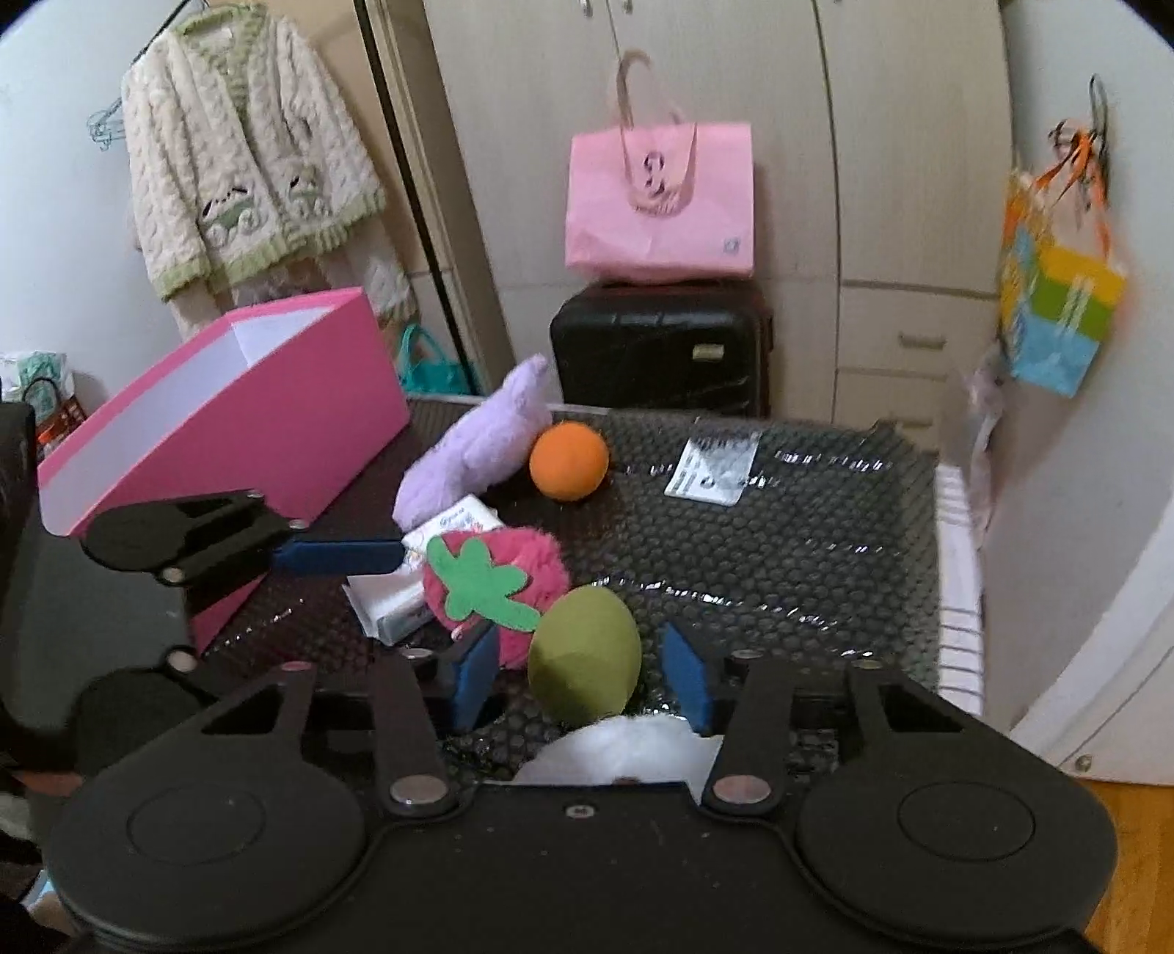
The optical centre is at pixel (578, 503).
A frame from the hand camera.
Q1. Tell me the x, y and z of the small paper packet as seen from the camera, in metres, with x right, y down, z forward.
A1. (0.070, -0.021, 0.285)

Q2. Find the green soft egg in the camera frame (x right, y down, z forward) and report its coordinates in metres.
A2. (0.002, 0.046, 0.174)

